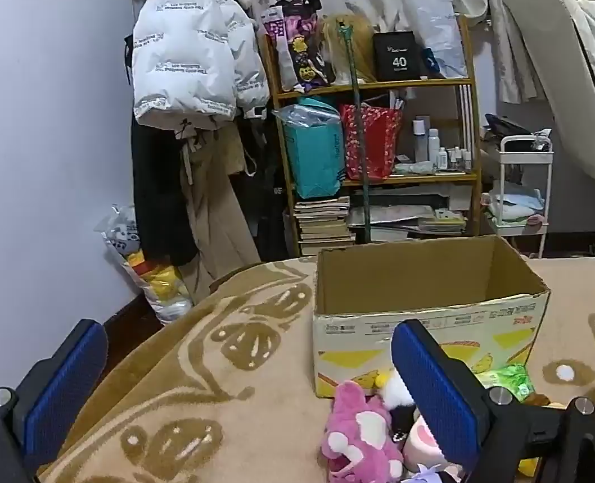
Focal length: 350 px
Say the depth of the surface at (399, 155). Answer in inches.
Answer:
49.8
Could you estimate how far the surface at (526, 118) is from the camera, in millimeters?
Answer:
1126
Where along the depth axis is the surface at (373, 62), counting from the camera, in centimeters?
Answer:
105.0
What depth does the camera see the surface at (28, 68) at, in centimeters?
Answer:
76.1
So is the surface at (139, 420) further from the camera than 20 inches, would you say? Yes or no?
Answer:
No
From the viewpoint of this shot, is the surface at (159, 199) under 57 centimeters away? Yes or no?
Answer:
No
